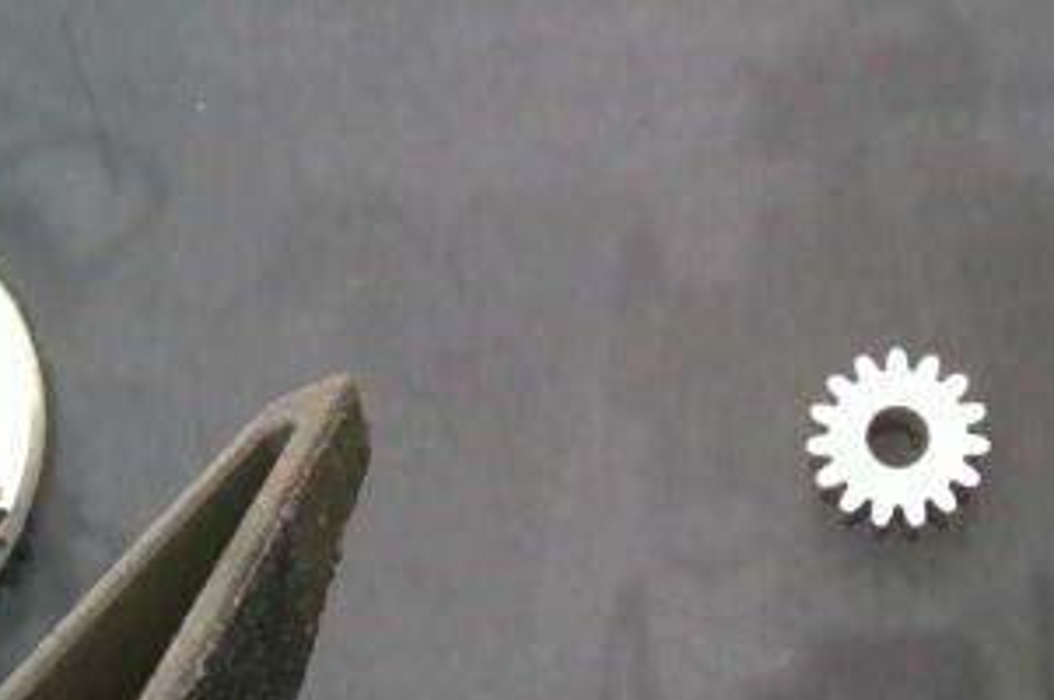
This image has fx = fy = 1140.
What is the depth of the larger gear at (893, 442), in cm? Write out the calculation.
Actual size ≈ 4.2 cm
Edges: (837, 499), (961, 376)
Size in pixels = √((961 - 837)² + (499 - 376)²) = 175 px
Depth = focal length · actual size / size in pixels = 1140 · 4.2 / 175 = 27.4 cm
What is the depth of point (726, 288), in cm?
30.4
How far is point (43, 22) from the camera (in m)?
0.339
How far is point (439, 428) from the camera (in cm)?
30.7
